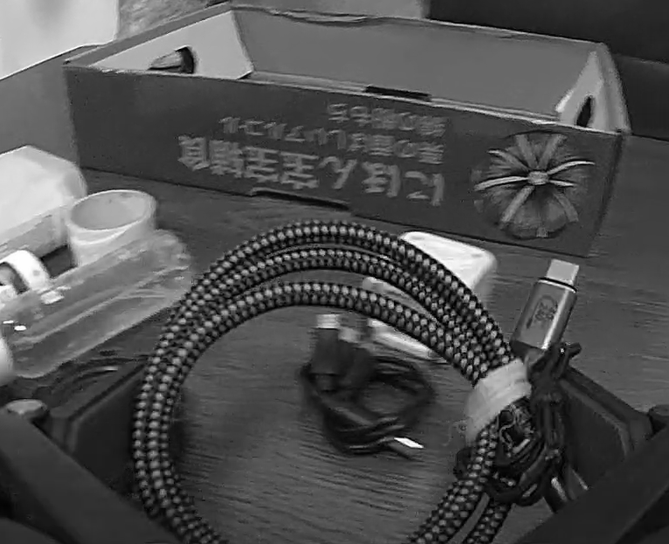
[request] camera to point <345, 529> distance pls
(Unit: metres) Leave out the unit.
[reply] 0.189
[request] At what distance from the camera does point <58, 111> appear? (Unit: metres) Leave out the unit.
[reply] 0.510
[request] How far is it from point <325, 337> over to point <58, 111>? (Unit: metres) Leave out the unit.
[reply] 0.394
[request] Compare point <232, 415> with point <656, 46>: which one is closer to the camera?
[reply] point <232, 415>
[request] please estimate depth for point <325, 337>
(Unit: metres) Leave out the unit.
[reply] 0.236
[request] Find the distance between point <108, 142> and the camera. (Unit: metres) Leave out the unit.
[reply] 0.386
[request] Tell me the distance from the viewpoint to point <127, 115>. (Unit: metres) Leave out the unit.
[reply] 0.368
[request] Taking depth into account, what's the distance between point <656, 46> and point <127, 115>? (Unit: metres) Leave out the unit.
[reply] 0.402
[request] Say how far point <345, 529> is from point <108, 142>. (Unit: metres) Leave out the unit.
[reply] 0.292
